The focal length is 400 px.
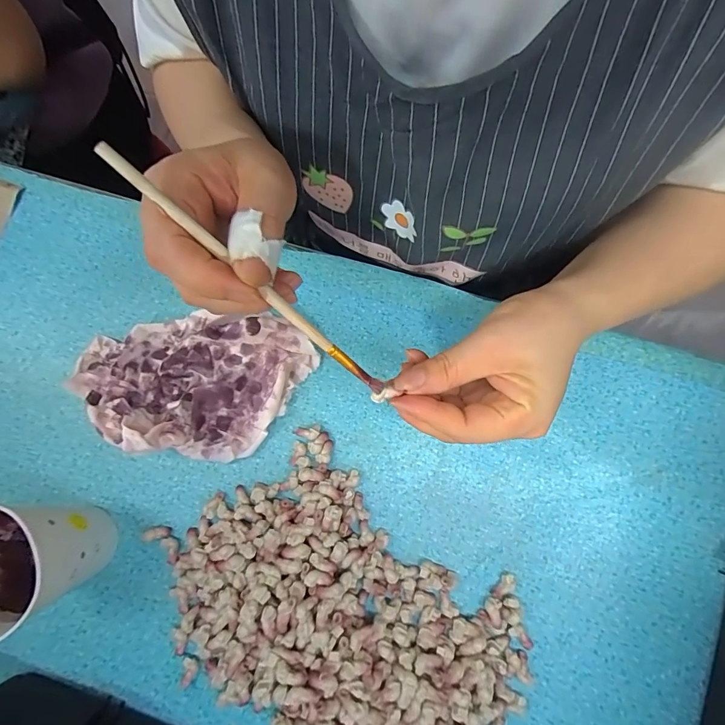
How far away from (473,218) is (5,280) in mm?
400

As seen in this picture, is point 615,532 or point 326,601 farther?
point 615,532

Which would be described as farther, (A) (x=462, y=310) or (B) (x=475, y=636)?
(A) (x=462, y=310)

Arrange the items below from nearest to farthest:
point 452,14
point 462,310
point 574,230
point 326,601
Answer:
1. point 452,14
2. point 326,601
3. point 574,230
4. point 462,310

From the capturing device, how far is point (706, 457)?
0.997 ft

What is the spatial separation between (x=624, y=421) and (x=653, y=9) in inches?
10.00

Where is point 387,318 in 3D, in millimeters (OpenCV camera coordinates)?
(21, -38, 338)

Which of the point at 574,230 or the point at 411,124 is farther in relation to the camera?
the point at 574,230

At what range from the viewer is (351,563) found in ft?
0.931

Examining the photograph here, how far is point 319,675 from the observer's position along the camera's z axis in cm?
25.0

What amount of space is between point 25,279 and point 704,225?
53.2 cm

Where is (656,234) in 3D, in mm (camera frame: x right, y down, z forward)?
(196, -85, 267)

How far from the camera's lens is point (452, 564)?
296 mm

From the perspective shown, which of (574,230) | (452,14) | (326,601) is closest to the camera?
(452,14)

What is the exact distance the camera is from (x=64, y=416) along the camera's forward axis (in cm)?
32.8

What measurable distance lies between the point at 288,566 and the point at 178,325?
0.206m

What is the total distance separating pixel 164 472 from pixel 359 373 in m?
0.201

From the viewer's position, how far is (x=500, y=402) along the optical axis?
0.706 feet

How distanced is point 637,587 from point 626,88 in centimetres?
31.9

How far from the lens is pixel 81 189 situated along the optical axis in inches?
14.62

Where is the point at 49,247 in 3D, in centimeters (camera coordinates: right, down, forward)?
(-28.1, -10.4, 36.0)

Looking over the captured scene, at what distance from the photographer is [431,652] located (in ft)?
0.892

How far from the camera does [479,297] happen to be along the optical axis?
33.6cm
